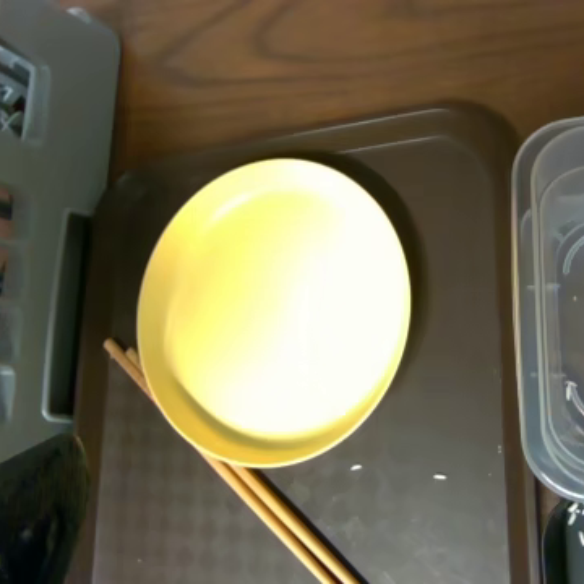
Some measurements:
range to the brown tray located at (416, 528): 280 millimeters.
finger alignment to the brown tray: 39 millimeters to the right; 161 millimeters down.
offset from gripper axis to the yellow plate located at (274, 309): 43 millimeters to the left; 78 millimeters down.
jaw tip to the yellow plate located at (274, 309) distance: 242 millimeters.
